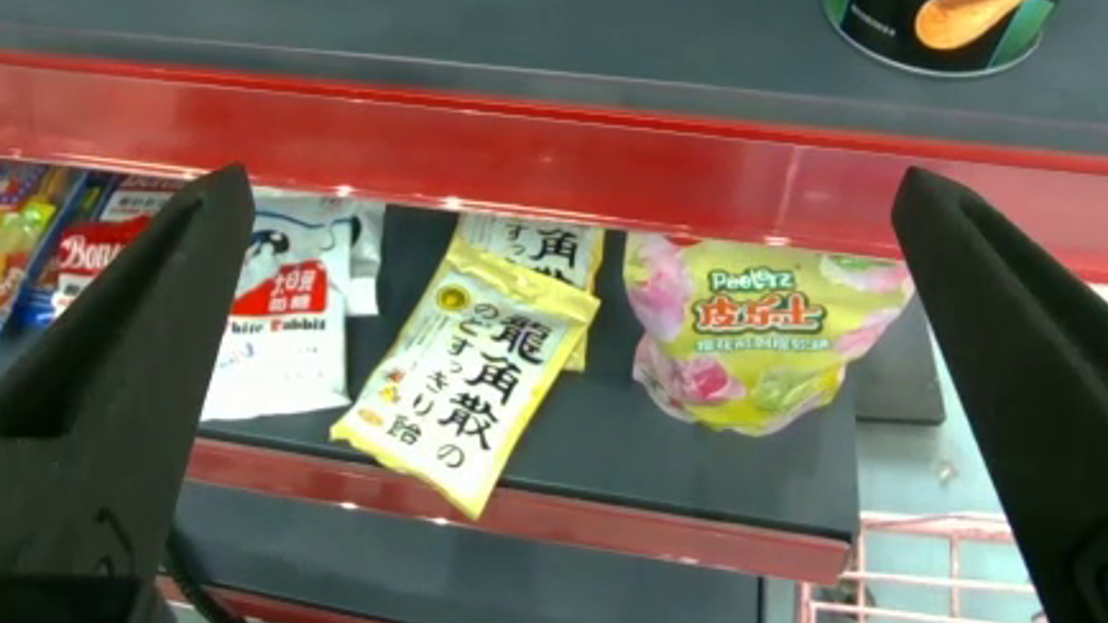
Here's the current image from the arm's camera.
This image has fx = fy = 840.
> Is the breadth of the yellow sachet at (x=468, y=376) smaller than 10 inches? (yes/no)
Yes.
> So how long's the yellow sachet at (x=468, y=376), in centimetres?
Around 18.5 centimetres, longest side.
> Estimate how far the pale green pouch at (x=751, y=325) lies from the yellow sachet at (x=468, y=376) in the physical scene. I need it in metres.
About 0.225 metres.
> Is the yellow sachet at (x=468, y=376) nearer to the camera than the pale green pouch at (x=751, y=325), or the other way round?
Should be the pale green pouch.
